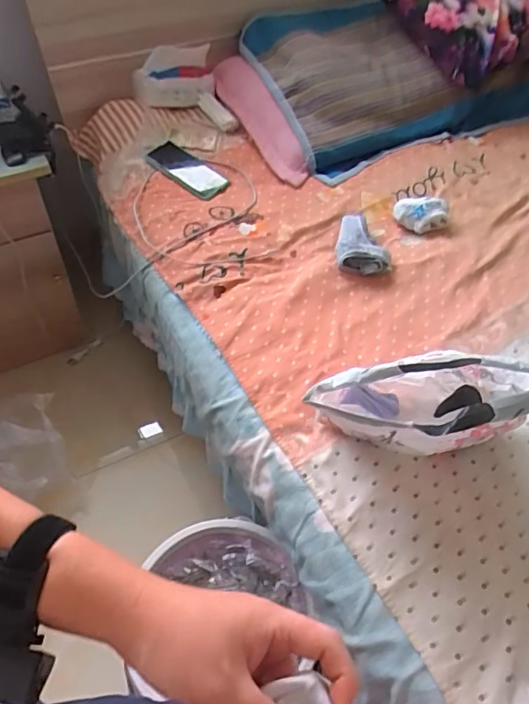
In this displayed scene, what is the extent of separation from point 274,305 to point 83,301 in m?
0.572

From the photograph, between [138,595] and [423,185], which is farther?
[423,185]

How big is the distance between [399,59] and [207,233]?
0.679 meters

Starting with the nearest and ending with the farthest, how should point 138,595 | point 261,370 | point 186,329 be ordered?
point 138,595 → point 261,370 → point 186,329

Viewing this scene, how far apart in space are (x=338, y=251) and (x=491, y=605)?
0.551 meters

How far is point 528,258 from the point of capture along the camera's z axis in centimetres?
90.8

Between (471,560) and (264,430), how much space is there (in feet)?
0.936

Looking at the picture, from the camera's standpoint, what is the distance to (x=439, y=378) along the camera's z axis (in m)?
0.692

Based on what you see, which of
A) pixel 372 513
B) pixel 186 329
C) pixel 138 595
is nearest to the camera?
pixel 138 595

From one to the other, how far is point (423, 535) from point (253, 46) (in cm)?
116.9

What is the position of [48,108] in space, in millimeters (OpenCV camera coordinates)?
(-439, -495, 1090)

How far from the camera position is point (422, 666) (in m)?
0.517

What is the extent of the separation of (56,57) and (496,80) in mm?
935

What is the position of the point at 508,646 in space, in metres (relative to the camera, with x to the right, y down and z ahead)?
(0.236, 0.287, 0.518)

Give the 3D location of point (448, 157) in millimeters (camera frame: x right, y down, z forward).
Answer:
(379, -402, 1101)

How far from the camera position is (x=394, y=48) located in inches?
48.07

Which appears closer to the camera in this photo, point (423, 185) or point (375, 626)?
point (375, 626)

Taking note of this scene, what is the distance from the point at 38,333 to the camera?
1.222 meters

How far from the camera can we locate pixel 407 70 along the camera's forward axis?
1.189 metres

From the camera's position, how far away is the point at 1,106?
104.3cm

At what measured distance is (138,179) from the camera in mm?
1031

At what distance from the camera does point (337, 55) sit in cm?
117.1

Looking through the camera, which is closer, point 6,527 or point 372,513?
point 6,527
